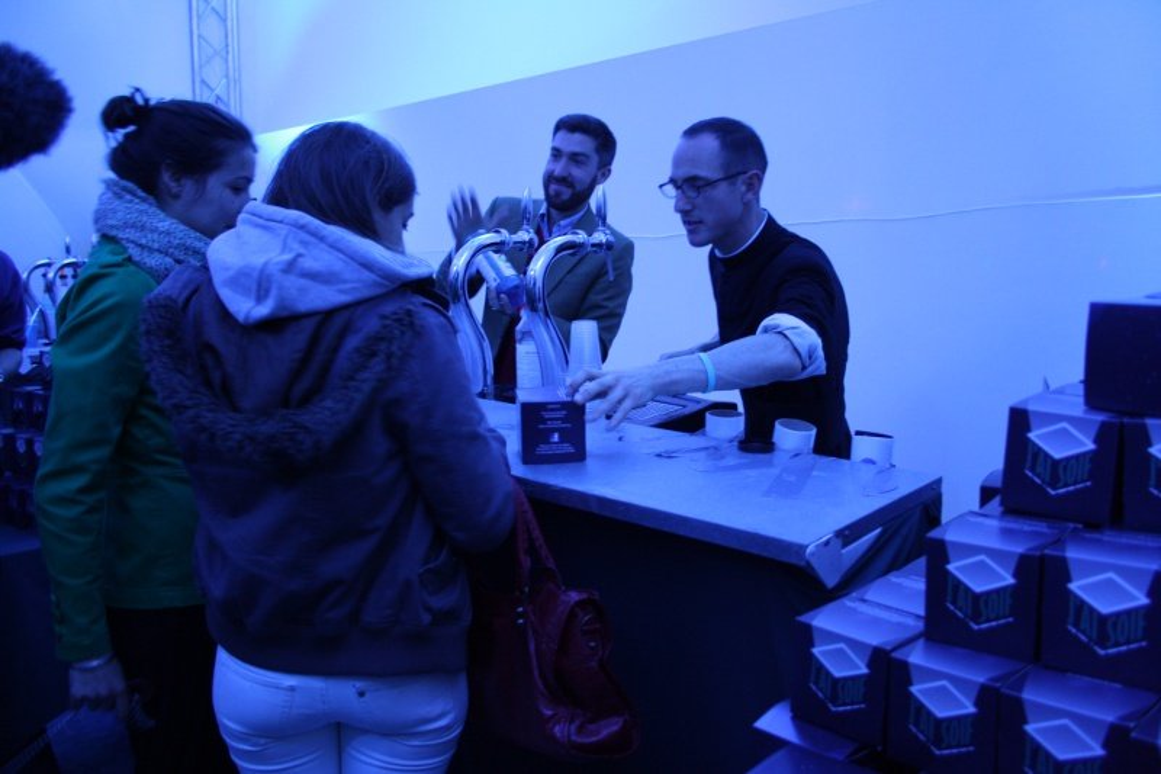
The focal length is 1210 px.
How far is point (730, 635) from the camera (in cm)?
186.4
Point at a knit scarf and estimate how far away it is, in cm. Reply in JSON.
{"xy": [147, 230], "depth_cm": 185.8}
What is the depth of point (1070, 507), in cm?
150.1
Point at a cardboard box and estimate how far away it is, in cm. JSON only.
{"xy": [848, 665], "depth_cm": 153.5}
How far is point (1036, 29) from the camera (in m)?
3.45
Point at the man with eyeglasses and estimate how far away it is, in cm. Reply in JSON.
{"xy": [749, 304], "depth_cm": 265.4}
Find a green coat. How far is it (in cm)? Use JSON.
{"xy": [111, 465], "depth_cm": 181.5}
